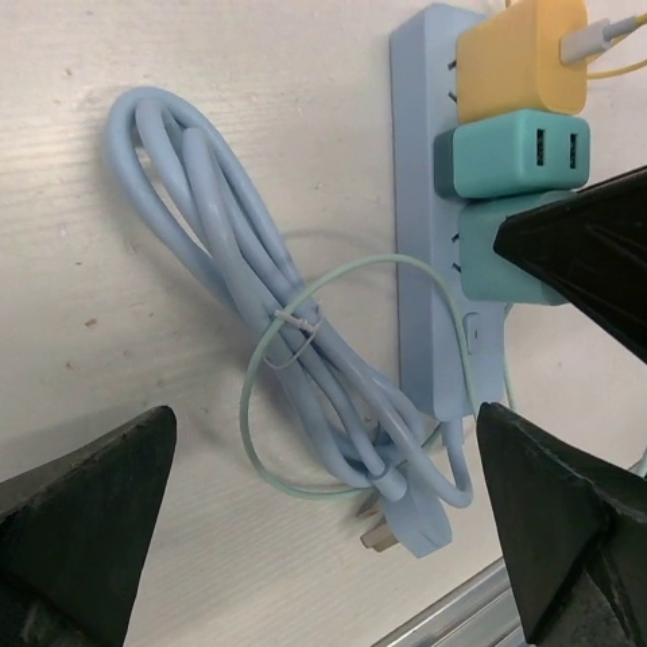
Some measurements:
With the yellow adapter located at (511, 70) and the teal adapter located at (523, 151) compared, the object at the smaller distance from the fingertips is the teal adapter.
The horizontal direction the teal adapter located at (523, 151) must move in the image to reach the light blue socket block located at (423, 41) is left.
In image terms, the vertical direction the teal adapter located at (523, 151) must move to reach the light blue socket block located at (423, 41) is up.
